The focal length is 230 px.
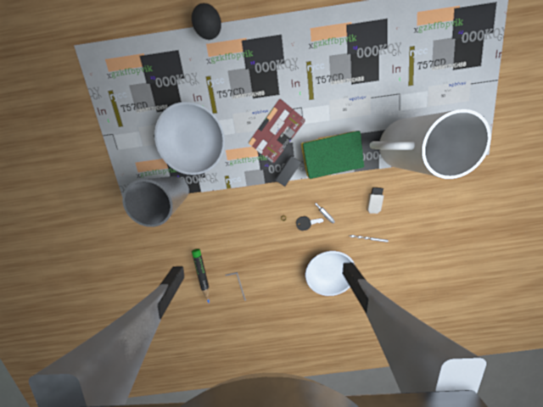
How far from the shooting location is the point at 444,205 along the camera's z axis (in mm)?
405

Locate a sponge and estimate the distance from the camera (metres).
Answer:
[333, 154], 0.350 metres

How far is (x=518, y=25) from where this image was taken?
331 mm

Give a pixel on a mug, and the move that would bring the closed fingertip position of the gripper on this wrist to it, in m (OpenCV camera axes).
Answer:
[443, 146], offset (0.259, -0.127, 0.191)

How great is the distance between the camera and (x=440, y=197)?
40.1 centimetres

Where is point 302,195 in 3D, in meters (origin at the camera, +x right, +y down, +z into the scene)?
(0.054, -0.014, 0.399)

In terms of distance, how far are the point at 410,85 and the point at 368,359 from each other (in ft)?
1.80

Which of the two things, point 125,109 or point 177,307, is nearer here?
point 125,109

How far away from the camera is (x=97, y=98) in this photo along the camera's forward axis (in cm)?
35.3

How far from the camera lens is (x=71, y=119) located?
0.36 m

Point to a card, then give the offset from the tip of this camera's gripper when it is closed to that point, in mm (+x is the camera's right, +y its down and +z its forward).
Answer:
[277,131], offset (14, -160, 222)

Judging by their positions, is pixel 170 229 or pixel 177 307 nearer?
pixel 170 229

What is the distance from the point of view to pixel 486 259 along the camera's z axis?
0.43 meters

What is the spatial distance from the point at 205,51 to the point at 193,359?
0.59m

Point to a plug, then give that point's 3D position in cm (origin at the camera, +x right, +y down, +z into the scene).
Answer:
(326, 214), at (9.6, 1.9, 39.8)

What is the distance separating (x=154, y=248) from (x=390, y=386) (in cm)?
175.0

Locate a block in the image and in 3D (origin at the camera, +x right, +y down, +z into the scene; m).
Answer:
[288,170], at (0.027, -0.053, 0.367)

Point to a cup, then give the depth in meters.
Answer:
(153, 199), 0.363 meters

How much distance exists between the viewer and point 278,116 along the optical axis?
36.0cm

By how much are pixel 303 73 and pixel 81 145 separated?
0.38 m

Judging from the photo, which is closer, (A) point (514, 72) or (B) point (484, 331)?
(A) point (514, 72)

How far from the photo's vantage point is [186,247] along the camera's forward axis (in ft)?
1.39

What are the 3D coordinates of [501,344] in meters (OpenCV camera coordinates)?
(0.499, 0.306, 0.491)
